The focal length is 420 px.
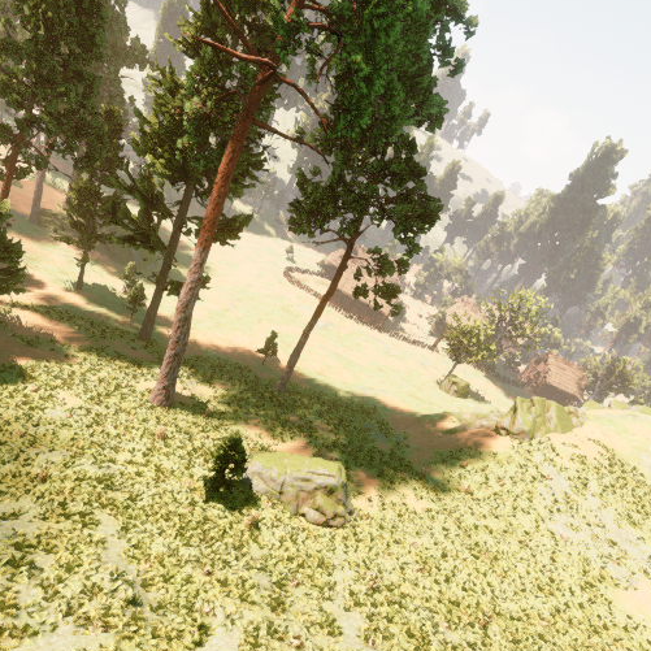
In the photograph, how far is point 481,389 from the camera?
66.4 metres

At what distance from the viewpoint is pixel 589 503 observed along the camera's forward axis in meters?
25.0

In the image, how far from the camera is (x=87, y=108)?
28060 millimetres

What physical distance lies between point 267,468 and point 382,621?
8.88 m

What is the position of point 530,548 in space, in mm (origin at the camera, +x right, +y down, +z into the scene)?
(11217, 12274, 21982)

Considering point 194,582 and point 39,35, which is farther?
point 39,35

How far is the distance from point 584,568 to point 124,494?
76.1 feet

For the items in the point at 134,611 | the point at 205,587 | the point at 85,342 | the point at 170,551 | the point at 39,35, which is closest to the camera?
the point at 134,611

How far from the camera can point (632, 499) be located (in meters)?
25.9

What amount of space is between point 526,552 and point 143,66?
6235cm

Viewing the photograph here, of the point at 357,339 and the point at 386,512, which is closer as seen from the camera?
the point at 386,512

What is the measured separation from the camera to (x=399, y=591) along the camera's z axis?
682 inches

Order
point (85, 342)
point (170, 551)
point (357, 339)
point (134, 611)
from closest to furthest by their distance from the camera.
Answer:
point (134, 611) < point (170, 551) < point (85, 342) < point (357, 339)

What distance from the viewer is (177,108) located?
27622 mm

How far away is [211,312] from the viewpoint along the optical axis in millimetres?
49844

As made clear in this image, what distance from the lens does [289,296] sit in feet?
215

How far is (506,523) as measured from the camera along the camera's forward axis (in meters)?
23.5

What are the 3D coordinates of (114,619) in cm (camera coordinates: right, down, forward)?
(-564, 788, 1053)

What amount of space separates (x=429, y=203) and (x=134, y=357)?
24.6 metres

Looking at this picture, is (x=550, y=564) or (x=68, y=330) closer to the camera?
(x=550, y=564)

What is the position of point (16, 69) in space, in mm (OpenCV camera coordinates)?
(-21158, -17351, 29609)

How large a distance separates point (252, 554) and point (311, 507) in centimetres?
511

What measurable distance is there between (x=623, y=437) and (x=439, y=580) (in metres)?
23.7
